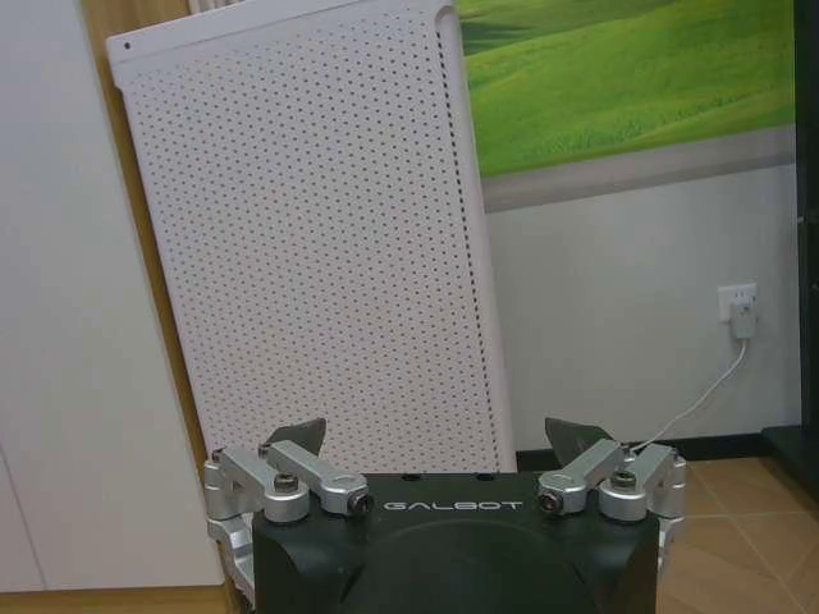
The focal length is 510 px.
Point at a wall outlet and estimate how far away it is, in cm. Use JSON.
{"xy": [746, 291], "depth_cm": 115.9}
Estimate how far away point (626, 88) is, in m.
1.121
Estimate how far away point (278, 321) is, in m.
0.840
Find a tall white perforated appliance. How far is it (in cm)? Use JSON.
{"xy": [302, 127], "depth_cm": 76.9}
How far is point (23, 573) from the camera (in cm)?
101.9
